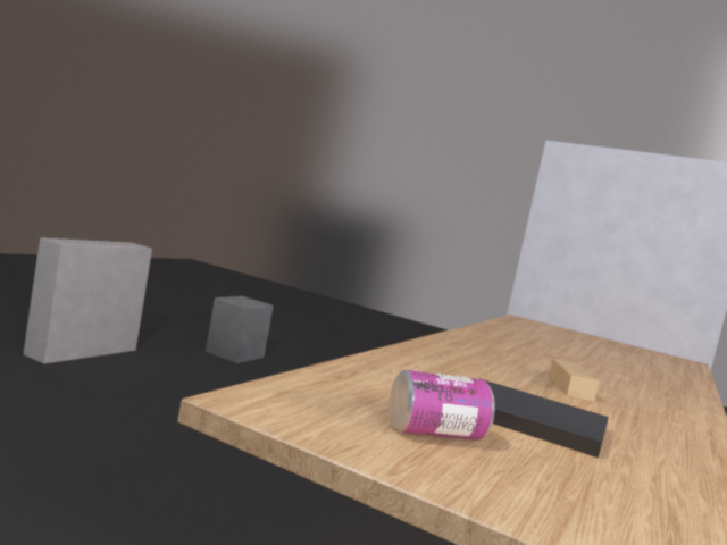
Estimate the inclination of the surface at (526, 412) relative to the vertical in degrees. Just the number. 88
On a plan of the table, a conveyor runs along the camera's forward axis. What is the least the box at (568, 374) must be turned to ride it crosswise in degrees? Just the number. 87
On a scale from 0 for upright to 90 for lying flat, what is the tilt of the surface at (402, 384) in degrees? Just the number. 2
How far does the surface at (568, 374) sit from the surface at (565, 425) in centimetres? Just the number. 29.1
